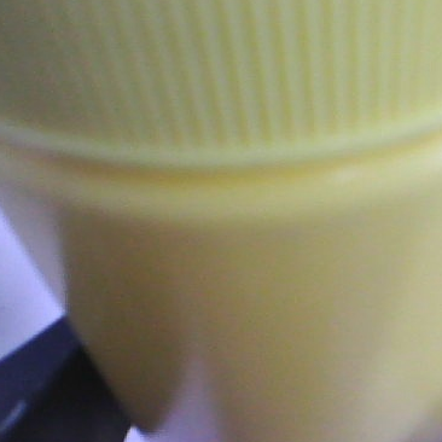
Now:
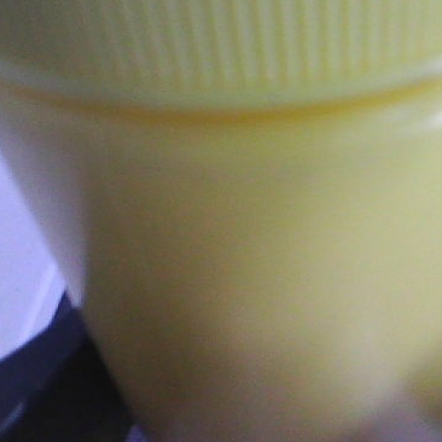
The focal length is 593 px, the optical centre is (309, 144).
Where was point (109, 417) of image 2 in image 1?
on the gripper
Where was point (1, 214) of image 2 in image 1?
hidden
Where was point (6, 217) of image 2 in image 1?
hidden
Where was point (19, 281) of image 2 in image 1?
hidden
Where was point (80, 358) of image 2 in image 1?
on the gripper
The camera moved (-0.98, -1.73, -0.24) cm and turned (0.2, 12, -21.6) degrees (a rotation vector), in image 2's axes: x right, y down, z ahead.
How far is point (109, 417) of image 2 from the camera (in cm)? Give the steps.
In image 1: it moves with the camera, so can't triangulate
Estimated depth: about 8.1 cm
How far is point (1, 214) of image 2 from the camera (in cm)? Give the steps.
In image 1: hidden, so can't triangulate
Estimated depth: about 29.6 cm
